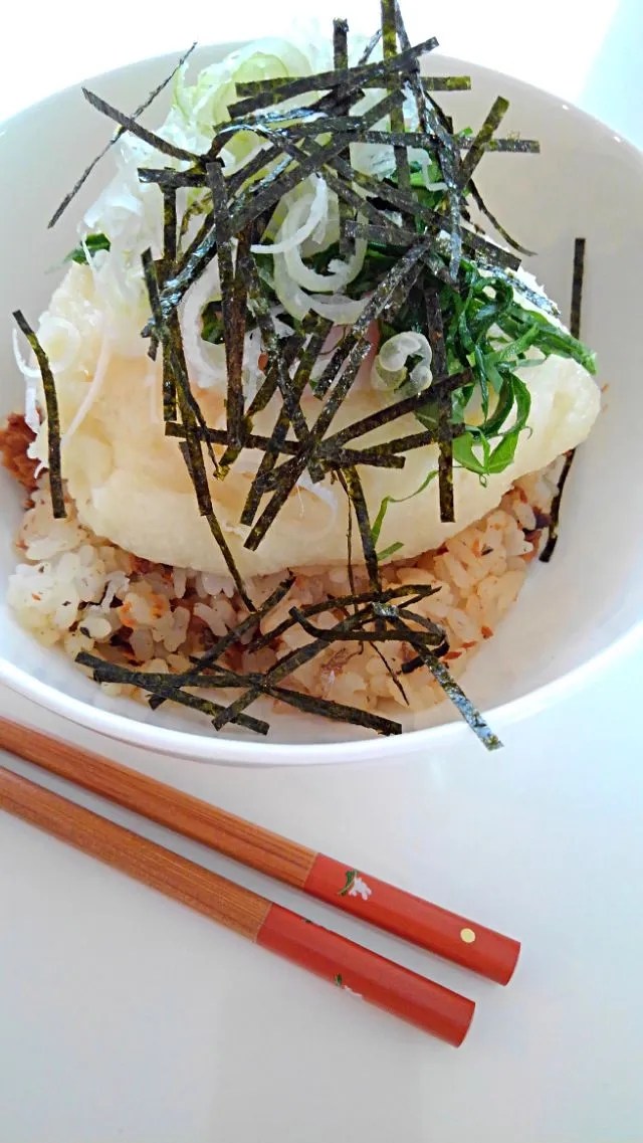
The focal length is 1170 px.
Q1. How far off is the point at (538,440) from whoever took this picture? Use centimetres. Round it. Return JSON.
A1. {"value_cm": 22}

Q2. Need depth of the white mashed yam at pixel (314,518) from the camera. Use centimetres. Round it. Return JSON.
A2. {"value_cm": 22}

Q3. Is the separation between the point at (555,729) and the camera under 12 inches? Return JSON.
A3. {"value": true}

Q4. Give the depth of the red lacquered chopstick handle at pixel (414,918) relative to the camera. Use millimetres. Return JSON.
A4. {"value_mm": 209}

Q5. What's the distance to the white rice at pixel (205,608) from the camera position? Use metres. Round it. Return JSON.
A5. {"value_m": 0.23}

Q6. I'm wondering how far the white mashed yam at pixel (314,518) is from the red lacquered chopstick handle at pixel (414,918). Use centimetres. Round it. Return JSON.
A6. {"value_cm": 7}

